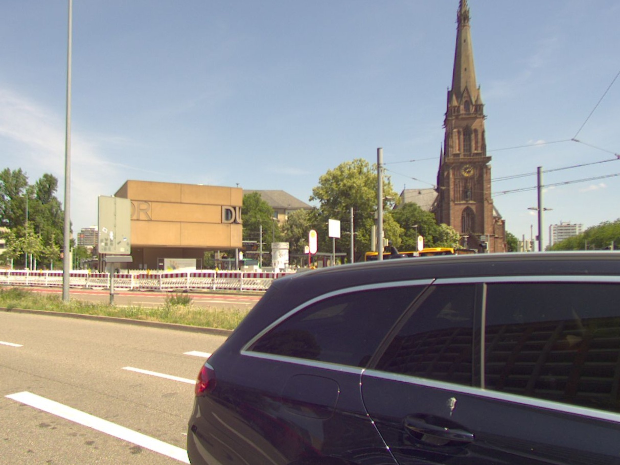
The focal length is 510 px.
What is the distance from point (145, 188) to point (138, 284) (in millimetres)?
9163

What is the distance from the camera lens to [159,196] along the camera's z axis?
37245mm

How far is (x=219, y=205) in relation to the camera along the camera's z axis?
130 feet

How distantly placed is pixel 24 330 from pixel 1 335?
77 cm

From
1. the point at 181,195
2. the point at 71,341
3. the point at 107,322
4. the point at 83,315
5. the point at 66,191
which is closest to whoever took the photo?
the point at 71,341

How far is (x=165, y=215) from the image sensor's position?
1472 inches

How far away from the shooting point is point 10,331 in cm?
1036

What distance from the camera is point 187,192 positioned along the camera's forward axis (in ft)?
126

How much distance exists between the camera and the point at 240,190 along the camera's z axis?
133 feet

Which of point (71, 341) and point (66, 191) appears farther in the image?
point (66, 191)

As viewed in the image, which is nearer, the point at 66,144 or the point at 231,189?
the point at 66,144

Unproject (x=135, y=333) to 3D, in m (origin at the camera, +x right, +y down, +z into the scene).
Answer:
(-3.68, 2.04, 10.16)

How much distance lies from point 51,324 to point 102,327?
1685 mm

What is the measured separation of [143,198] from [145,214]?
1.18 meters

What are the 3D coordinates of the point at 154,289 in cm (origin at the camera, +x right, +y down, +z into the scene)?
(-948, 334, 2952)

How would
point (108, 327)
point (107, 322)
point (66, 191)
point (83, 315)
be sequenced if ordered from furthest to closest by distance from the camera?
point (66, 191) → point (83, 315) → point (107, 322) → point (108, 327)

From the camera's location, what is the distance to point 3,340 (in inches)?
357

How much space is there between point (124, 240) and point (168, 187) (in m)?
24.0

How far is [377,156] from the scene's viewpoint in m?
26.1

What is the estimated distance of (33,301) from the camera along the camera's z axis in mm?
17081

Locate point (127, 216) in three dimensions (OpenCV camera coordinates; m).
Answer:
(-5.51, -0.47, 14.67)

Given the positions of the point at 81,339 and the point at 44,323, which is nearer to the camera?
the point at 81,339

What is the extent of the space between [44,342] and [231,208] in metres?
31.5
